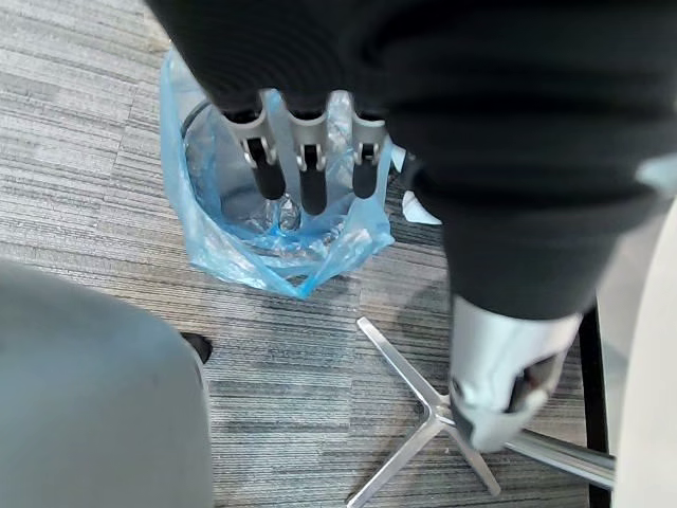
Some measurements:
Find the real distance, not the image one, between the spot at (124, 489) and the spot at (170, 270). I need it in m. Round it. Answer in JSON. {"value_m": 0.49}
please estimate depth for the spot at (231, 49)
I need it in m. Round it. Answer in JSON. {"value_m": 0.07}
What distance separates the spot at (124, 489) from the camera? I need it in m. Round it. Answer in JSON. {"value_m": 0.11}
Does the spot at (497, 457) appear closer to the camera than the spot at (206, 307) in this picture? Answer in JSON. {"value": false}
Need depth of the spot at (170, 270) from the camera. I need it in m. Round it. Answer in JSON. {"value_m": 0.54}
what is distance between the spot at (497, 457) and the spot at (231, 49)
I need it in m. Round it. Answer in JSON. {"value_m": 0.81}
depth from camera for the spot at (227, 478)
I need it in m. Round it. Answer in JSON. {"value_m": 0.51}
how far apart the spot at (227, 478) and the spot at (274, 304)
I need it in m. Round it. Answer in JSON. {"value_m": 0.28}
